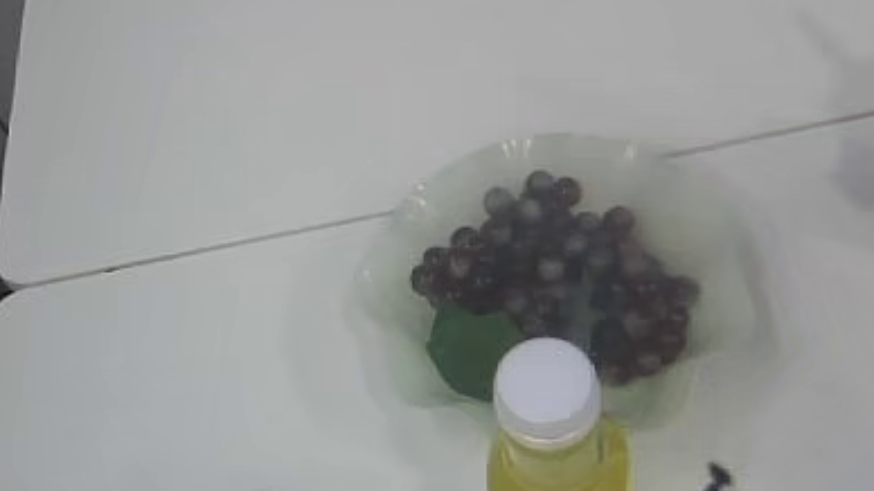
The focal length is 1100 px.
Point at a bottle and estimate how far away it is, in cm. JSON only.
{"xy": [559, 471], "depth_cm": 43.8}
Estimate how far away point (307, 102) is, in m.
0.812
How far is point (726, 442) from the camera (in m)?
0.612
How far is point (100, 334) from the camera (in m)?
0.717
